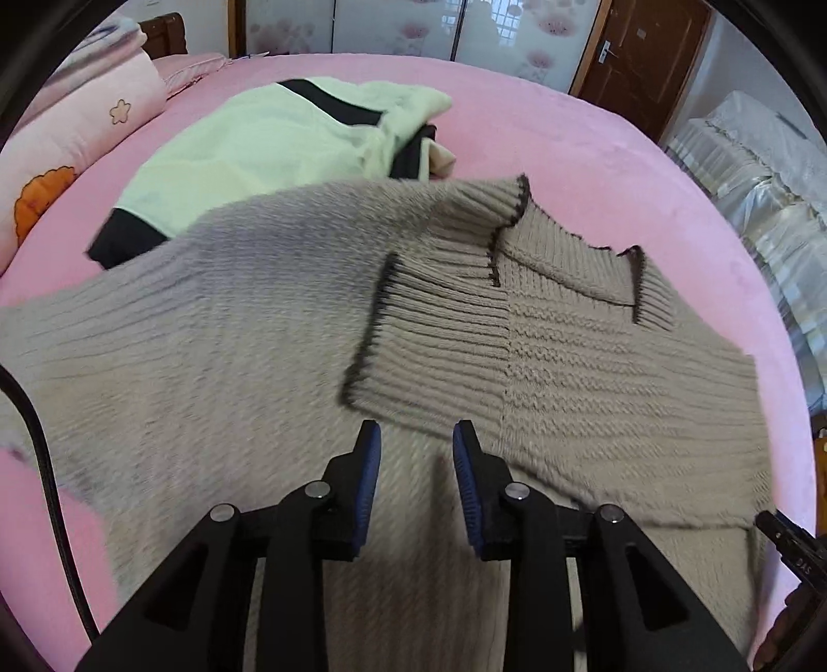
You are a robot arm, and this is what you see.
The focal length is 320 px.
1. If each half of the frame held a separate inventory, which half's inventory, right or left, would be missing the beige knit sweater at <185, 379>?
right
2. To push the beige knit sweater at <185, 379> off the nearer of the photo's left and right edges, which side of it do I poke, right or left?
right
